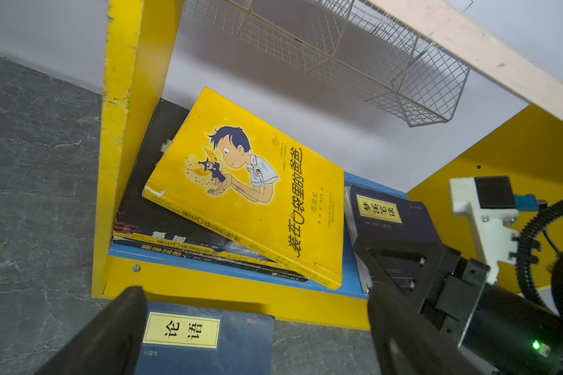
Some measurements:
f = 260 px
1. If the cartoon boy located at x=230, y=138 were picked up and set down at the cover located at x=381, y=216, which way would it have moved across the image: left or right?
right
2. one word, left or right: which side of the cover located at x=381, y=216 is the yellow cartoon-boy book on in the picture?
left
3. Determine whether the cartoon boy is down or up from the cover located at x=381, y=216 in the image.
up
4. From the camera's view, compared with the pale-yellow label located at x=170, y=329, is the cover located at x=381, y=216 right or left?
right
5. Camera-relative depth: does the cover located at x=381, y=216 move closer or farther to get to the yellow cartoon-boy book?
closer
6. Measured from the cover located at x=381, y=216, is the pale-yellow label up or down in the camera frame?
down
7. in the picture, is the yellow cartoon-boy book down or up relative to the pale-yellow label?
up
